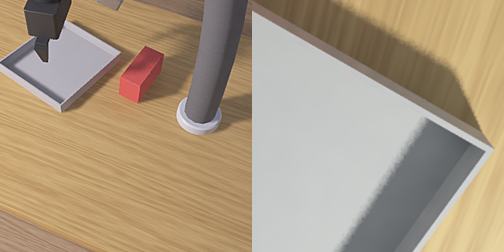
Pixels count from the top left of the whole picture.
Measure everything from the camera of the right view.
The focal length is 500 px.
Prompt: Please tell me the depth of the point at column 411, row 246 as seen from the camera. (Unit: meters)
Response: ~0.253 meters

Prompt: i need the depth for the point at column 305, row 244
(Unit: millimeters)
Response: ~270 millimeters

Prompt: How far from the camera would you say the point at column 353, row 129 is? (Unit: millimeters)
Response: ~251 millimeters

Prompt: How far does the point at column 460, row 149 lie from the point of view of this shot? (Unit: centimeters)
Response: ~25.6 centimeters

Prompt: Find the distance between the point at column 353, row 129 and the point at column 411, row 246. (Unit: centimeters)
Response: ~6.7 centimeters

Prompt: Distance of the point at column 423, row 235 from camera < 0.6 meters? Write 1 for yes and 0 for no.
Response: 1

